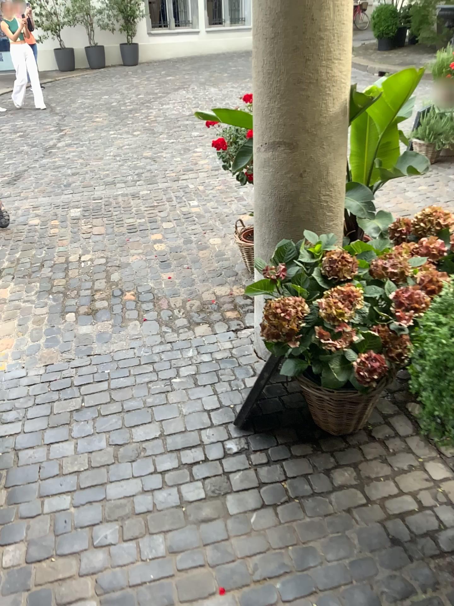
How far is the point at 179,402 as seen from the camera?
7.27 feet

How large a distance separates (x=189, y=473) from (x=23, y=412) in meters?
0.85

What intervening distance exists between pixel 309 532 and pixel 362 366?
0.57 m

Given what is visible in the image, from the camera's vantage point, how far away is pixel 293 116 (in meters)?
1.83

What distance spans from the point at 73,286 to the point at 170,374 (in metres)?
1.23

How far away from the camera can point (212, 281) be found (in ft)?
10.6

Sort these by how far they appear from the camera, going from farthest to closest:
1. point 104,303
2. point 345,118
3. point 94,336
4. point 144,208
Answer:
point 144,208 → point 104,303 → point 94,336 → point 345,118

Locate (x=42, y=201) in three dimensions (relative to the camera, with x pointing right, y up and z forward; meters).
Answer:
(-1.77, 0.92, 4.85)

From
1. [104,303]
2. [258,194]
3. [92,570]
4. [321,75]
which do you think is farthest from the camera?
[104,303]

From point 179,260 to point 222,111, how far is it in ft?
4.37

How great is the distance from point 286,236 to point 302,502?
3.31 feet

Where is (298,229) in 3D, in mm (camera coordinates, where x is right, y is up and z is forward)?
(293, 272, 2045)

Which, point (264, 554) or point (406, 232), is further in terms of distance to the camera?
point (406, 232)

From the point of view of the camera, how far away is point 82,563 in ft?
5.13

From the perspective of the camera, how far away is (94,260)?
3617mm

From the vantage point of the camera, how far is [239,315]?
9.44 feet

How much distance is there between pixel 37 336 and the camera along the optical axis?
9.17 feet

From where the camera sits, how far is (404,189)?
13.1 feet

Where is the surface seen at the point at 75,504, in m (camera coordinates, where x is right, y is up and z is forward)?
(-0.53, -0.73, 1.76)

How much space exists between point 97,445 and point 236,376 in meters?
0.70

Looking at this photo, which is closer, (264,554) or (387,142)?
(264,554)

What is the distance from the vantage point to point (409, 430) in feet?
6.43
